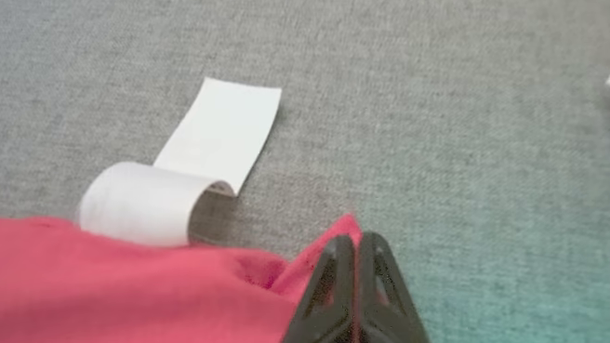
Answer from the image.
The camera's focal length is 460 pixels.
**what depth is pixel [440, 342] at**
9.1 cm or so.

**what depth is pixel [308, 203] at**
11.3 cm or so.

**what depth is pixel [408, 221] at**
10.6 cm or so.

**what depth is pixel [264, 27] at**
15.1 cm or so.

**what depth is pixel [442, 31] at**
14.0 cm or so.

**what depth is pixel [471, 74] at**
12.8 cm or so.

